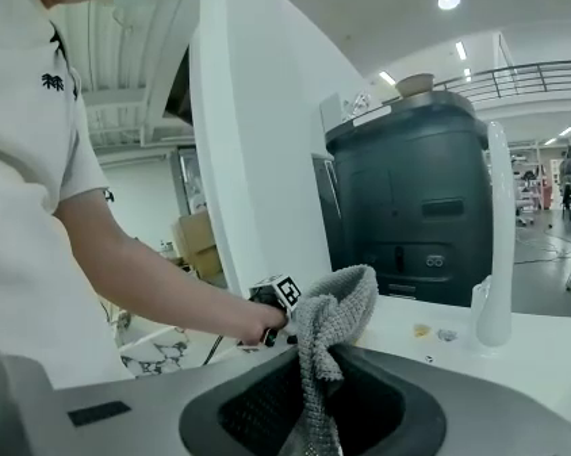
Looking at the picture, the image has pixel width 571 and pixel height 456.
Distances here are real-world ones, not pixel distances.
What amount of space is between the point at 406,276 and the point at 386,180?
32.7 centimetres

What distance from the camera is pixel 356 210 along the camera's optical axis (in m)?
0.710

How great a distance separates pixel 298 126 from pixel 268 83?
6.07 inches

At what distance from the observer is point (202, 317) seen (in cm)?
28.7

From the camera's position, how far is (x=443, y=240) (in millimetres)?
489

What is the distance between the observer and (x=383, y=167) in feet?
1.954

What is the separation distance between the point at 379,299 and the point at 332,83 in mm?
2610

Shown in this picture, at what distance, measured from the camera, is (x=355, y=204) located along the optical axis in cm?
71.1

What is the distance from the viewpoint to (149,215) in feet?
9.424

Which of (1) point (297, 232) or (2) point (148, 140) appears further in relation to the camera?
(2) point (148, 140)

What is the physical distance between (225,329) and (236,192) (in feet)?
1.165

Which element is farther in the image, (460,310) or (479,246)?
(479,246)

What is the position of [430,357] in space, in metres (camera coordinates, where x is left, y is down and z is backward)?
(-0.275, 0.251, -0.286)

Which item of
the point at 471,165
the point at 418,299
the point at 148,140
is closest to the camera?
the point at 471,165

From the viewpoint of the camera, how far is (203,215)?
5.028 feet

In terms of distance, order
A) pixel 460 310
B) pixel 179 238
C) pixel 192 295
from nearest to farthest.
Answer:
pixel 192 295, pixel 460 310, pixel 179 238

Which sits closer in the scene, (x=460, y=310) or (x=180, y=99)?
(x=460, y=310)

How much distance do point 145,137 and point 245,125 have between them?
10.554ft

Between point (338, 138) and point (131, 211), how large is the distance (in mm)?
3192

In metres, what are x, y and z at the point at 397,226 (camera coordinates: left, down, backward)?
(-0.355, -0.009, -0.594)

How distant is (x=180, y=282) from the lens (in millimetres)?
284

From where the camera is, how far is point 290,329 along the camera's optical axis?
1.128 ft

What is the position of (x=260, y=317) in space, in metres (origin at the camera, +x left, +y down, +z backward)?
(0.046, 0.151, -0.332)
